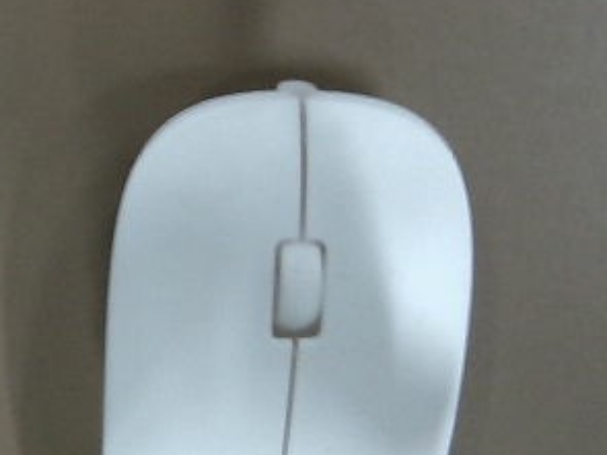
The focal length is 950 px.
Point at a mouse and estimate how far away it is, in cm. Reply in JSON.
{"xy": [293, 258], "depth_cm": 14.3}
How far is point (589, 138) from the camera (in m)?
0.16
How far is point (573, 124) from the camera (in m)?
0.16
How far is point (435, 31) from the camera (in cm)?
14.8
